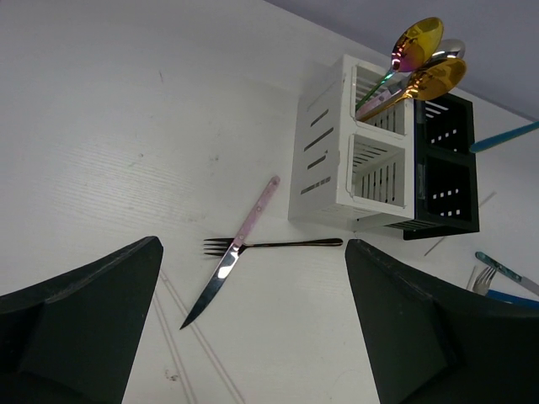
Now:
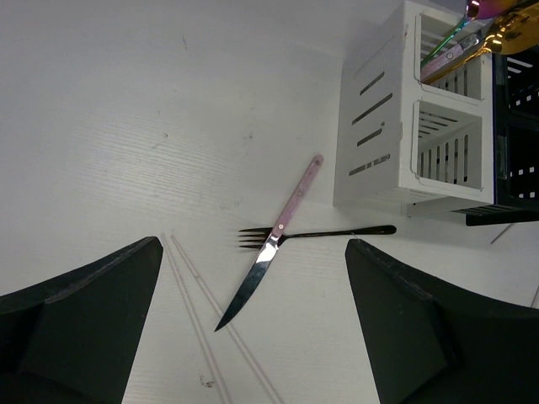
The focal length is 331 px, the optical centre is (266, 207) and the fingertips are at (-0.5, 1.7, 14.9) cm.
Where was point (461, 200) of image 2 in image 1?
[390, 216]
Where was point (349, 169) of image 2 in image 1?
[301, 188]
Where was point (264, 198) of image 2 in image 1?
[227, 212]
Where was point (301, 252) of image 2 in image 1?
[260, 260]
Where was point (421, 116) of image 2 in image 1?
[358, 146]
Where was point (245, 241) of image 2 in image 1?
[209, 249]
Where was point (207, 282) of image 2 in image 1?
[174, 285]
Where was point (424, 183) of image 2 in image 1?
[358, 200]
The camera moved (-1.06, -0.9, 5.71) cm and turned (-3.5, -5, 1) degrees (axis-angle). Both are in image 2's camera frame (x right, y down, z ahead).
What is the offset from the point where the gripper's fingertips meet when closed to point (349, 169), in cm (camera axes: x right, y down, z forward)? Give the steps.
Same point in image 1: (301, 188)
Lens distortion: small
Without the rotation = (301, 188) rotated by (3.5, 5, -1) degrees = (330, 166)
Parallax in x = 330 − 349 = -19 px
Pixels from centre = 330 − 266 = 64 px
Depth = (focal length × move right − pixels from centre × move ahead) / parallax = (331 × (-1.06) − 64 × 5.71) / (-19) = (-350.86 − 365.44) / (-19) = -716.3 / (-19) = 37.7 cm
Right of the camera = (x − centre x) × depth / focal length = (349 − 266) × 37.7 / 331 = 9.5 cm
Down from the camera = (y − centre y) × depth / focal length = (169 − 207) × 37.7 / 331 = -4.3 cm
Offset = (right, down, depth) − fingertips = (9.5, -4.3, 37.7) − (-0.5, 1.7, 14.9) = (10.0, -6.0, 22.8) cm
Is that point where the fingertips would close? no
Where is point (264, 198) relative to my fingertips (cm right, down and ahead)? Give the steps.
Same point in image 1: (227, 212)
Lens distortion: small
Without the rotation = (227, 212) rotated by (3.5, 5, -1) degrees = (256, 192)
Parallax in x = 256 − 264 = -8 px, too small to triangulate
Depth by eye ≈ 38.5 cm
Right of the camera = (x − centre x) × depth / focal length = (264 − 266) × 38.5 / 331 = -0.2 cm
Down from the camera = (y − centre y) × depth / focal length = (198 − 207) × 38.5 / 331 = -1.0 cm
Offset = (right, down, depth) − fingertips = (-0.2, -1.0, 38.5) − (-0.5, 1.7, 14.9) = (0.3, -2.7, 23.6) cm
Is that point where the fingertips would close? no
